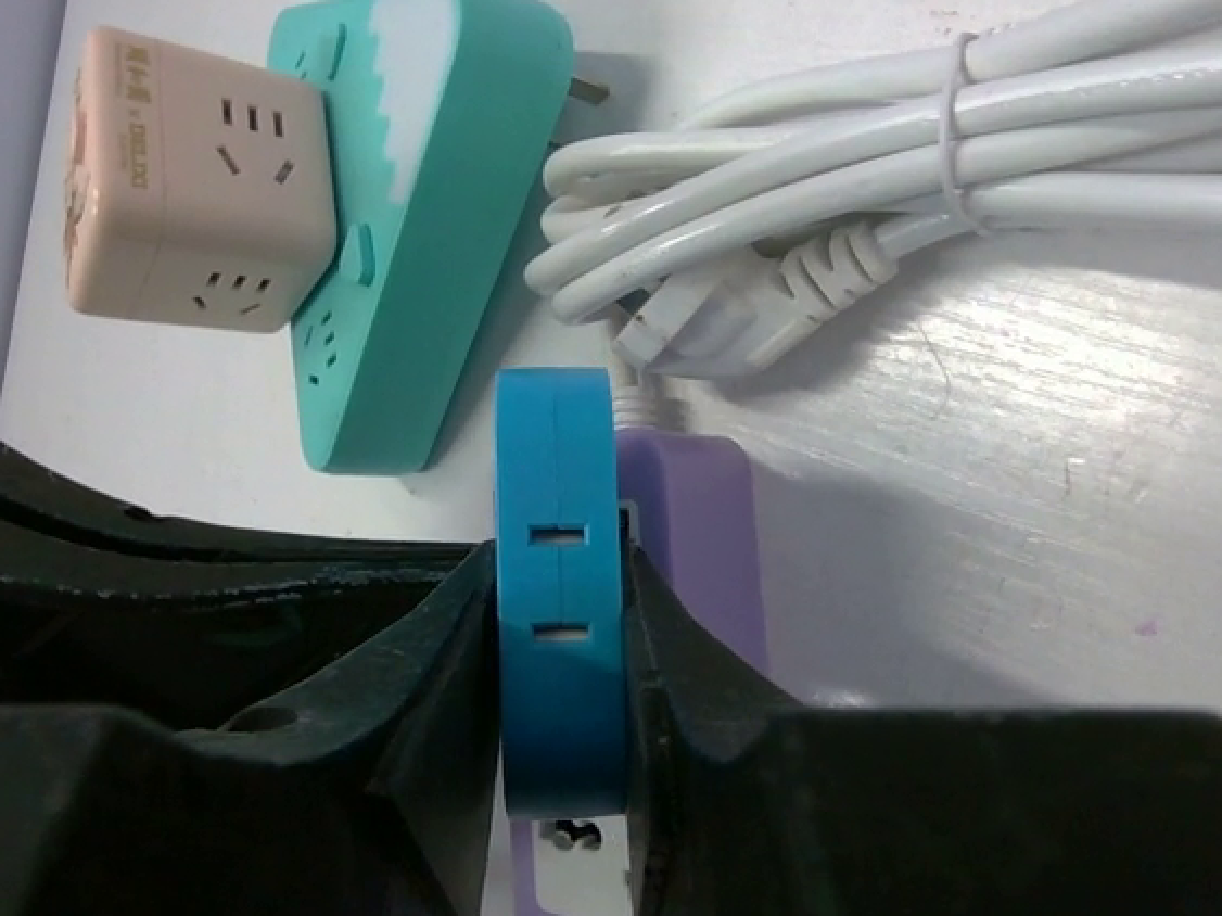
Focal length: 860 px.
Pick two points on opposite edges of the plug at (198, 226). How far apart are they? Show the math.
Physical span ≈ 6.0 cm
Opposite edges: (188, 325), (217, 58)
Span in the image = √((217 - 188)² + (325 - 58)²) = 269 px
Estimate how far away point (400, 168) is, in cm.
17.7
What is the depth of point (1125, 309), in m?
0.131
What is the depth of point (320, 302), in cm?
20.9
